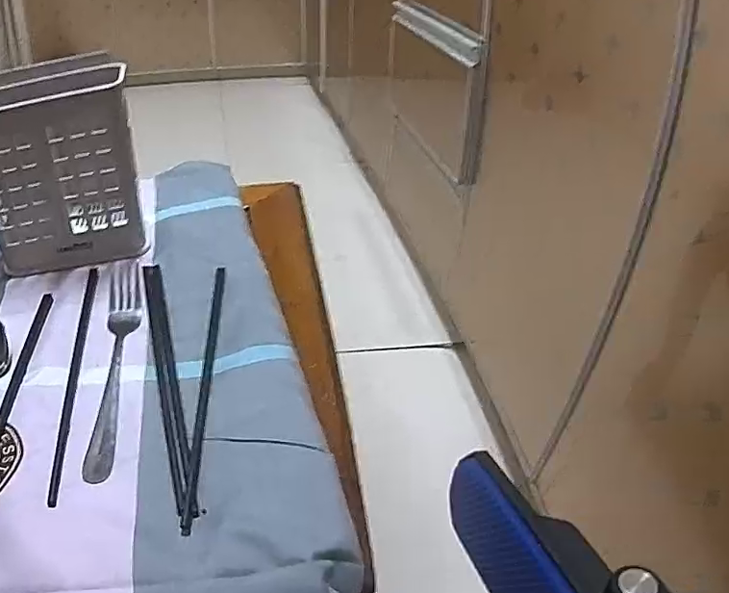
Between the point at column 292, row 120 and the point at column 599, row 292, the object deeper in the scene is the point at column 292, row 120.
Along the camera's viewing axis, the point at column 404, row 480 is eighty-three centimetres out.
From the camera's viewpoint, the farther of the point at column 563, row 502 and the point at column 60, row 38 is the point at column 60, row 38.
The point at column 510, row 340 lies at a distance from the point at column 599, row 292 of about twenty-four centimetres.
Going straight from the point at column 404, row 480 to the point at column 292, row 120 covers one hundred forty-three centimetres.
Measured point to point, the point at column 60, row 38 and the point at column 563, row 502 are two hundred thirty-four centimetres apart.
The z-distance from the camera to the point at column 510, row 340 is eighty-five centimetres.
